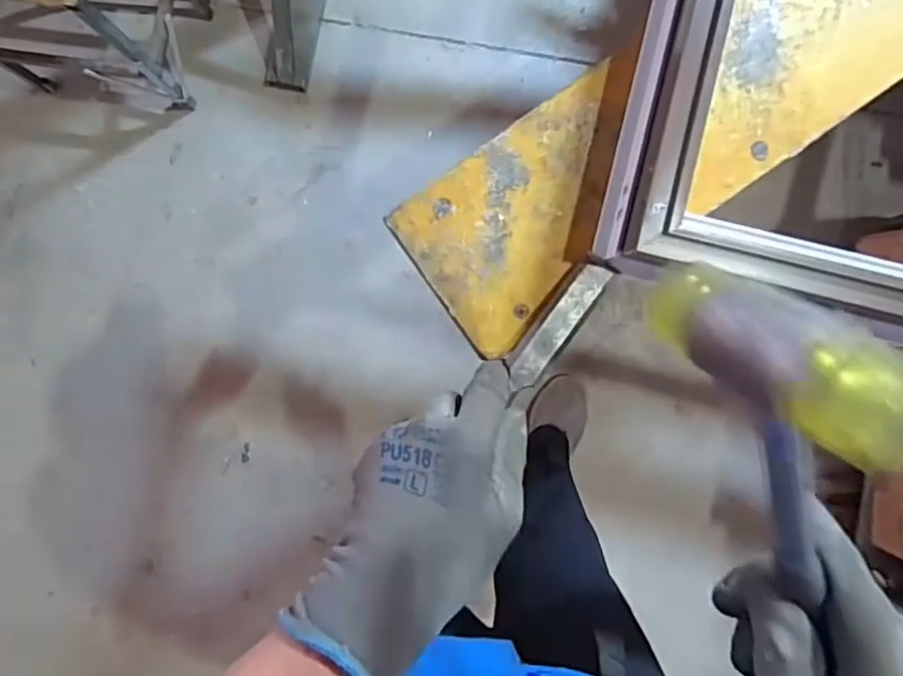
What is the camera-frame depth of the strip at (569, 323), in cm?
39.6
